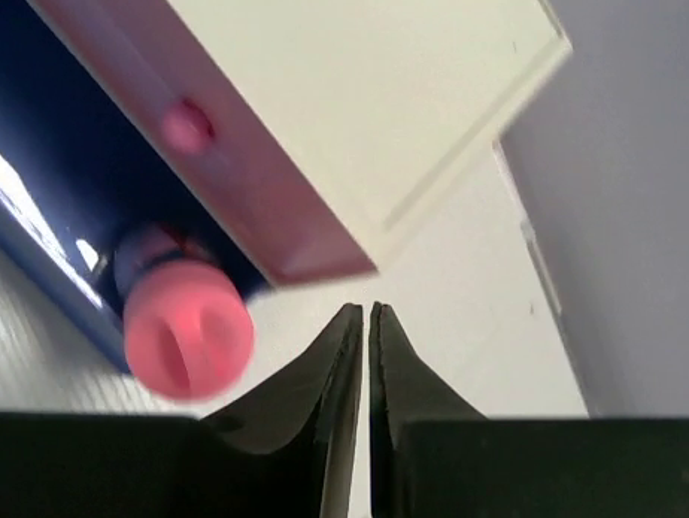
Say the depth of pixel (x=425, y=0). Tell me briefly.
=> Pixel (x=425, y=0) lies at roughly 225 mm from the camera.
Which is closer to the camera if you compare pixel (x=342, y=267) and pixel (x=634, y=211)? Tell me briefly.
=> For pixel (x=342, y=267) versus pixel (x=634, y=211), closer to the camera is pixel (x=342, y=267).
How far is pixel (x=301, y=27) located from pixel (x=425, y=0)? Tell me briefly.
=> The distance of pixel (x=301, y=27) from pixel (x=425, y=0) is about 61 mm.
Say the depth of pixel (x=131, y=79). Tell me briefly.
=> The estimated depth of pixel (x=131, y=79) from the camera is 220 mm.
